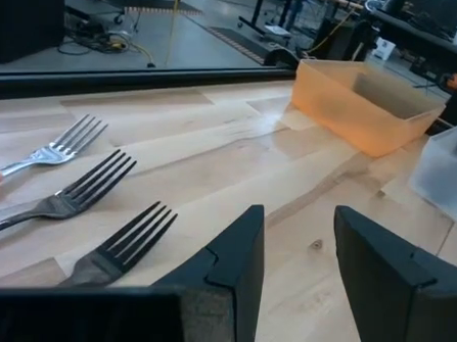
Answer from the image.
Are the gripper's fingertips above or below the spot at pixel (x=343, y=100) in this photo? The gripper's fingertips appear below the spot at pixel (x=343, y=100) in the photo.
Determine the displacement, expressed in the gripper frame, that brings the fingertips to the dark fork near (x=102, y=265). You'd move 11.0 cm to the left, 7.0 cm down and 6.5 cm forward.
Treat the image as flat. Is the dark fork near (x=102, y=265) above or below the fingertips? In the image, the dark fork near (x=102, y=265) is below the fingertips.
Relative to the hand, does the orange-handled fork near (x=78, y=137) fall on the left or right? That's left.
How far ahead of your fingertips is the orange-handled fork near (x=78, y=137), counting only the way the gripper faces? About 17.9 cm along the axis.
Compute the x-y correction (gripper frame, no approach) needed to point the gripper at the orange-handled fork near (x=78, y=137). The in-plane displacement from the gripper axis to the orange-handled fork near (x=78, y=137) amounts to 17.8 cm to the left and 2.3 cm down.
